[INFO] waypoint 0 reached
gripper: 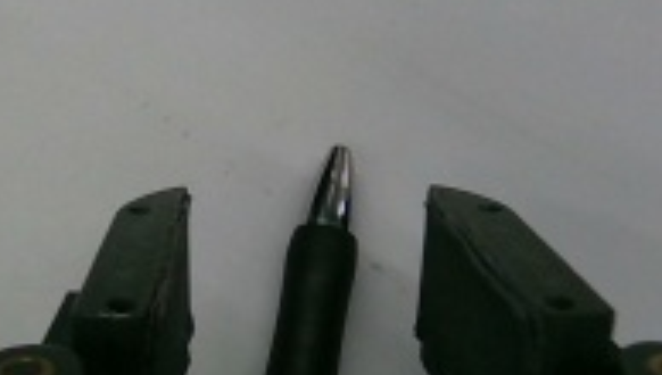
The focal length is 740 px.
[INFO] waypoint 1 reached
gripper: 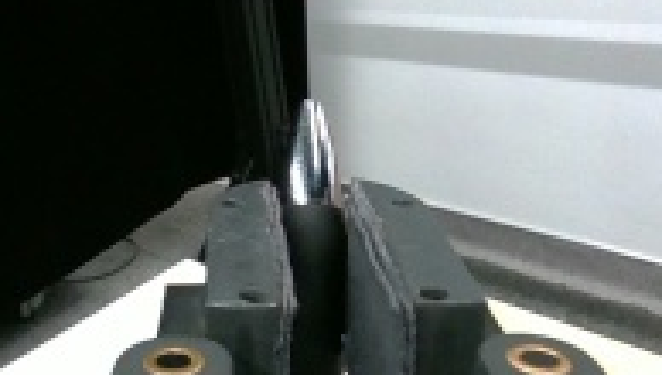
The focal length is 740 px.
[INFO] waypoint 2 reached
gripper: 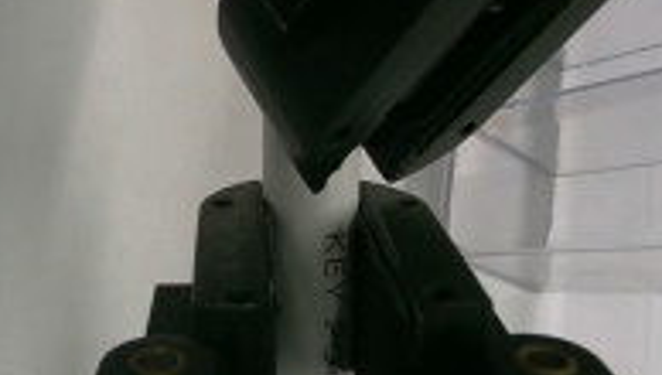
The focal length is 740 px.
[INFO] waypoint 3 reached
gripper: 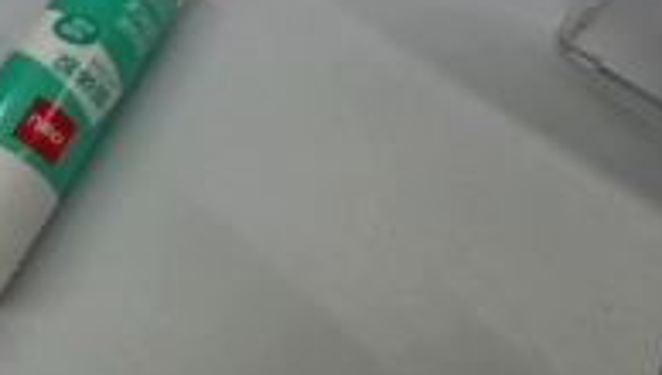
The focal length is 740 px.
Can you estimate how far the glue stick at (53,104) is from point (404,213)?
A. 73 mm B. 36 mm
A
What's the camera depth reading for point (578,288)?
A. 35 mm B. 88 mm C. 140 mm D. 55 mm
C
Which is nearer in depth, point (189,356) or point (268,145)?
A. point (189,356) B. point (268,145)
A
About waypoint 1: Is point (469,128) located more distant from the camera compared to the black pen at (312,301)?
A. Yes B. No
A
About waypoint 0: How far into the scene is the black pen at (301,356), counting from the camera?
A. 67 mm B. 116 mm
B
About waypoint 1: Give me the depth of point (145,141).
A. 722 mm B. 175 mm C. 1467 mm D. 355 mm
C
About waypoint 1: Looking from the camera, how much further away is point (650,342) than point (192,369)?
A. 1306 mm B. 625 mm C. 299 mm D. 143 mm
A
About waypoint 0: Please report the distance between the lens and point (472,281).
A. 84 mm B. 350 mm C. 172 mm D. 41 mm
A
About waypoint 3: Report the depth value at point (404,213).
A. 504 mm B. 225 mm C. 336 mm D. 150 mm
D
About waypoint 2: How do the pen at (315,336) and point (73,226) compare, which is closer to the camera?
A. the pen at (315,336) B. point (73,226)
A
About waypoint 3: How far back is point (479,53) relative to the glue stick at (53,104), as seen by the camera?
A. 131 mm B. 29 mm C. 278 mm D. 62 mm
B
